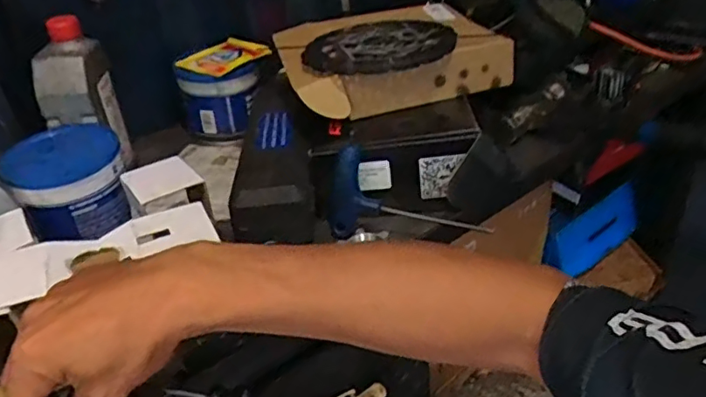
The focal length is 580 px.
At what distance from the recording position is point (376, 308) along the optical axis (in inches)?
13.80

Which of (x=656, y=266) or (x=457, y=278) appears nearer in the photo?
(x=457, y=278)

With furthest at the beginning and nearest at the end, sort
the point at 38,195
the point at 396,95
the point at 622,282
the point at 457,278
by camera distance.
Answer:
the point at 622,282 > the point at 396,95 > the point at 38,195 > the point at 457,278

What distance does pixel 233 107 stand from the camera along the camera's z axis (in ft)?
2.315

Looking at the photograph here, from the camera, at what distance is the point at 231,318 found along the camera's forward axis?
34.2cm

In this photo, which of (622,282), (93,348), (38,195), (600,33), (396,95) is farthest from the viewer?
(622,282)

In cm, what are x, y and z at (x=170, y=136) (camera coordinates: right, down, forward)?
(-23.7, -8.0, 74.7)

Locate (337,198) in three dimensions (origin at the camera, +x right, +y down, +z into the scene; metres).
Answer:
(-0.014, 0.000, 0.534)

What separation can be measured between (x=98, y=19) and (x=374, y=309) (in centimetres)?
51.9

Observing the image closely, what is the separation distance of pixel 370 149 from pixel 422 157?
1.93 inches

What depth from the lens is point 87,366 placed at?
1.062 ft

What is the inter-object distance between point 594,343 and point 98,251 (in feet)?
1.164

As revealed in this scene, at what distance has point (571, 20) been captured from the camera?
721 millimetres

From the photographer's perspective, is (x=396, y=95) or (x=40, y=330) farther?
(x=396, y=95)

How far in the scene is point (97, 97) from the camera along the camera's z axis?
591 millimetres

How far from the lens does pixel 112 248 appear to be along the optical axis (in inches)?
17.39

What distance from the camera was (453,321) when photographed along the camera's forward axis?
0.355 m

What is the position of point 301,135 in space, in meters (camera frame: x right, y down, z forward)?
(-0.052, -0.062, 0.571)

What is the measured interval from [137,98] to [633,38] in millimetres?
623

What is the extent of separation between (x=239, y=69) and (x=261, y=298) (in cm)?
42.1

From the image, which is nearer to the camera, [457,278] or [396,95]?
[457,278]

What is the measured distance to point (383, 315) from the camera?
35.3 centimetres

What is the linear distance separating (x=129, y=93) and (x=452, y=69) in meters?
0.415
